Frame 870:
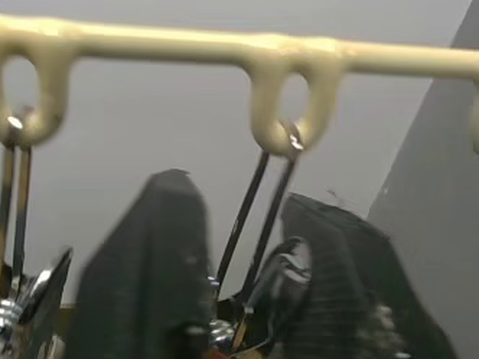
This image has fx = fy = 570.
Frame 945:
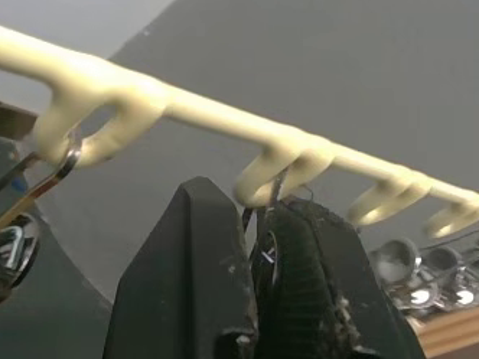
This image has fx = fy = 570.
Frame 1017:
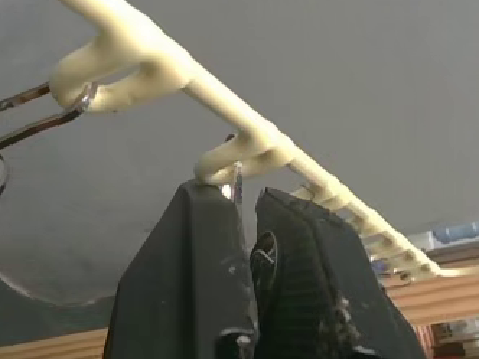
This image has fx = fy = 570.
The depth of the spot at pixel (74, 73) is 7.9 cm.
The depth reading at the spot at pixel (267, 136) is 9.8 cm.
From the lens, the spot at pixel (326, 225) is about 8.1 cm away.
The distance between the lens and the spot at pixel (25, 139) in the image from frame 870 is 9.7 cm.
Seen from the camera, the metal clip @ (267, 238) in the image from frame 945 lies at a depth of 8.7 cm.
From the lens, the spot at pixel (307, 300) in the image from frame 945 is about 7.1 cm away.
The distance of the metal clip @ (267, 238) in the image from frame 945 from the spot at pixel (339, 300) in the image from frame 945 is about 2.1 cm.
